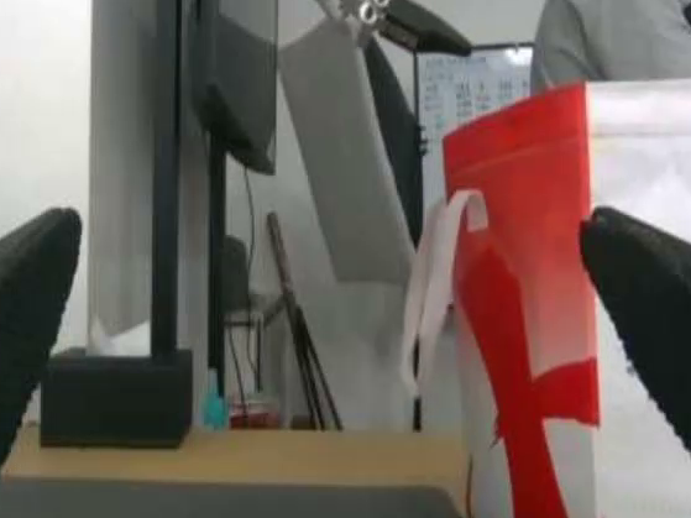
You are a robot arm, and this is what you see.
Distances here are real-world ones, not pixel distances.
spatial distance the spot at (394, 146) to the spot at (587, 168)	1.569 m
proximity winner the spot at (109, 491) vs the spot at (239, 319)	The spot at (109, 491)
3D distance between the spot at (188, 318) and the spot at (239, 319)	0.602 m
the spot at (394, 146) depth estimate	1.931 m
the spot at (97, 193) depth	0.974 m
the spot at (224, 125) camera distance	1.084 m
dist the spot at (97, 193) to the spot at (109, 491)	0.435 m
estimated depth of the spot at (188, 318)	1.402 m
